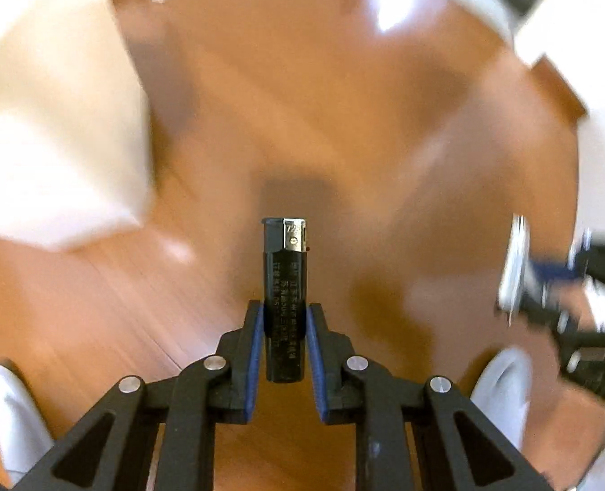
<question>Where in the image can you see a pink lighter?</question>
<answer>I can't find the pink lighter in this picture.</answer>
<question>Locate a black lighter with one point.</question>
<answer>(284, 291)</answer>
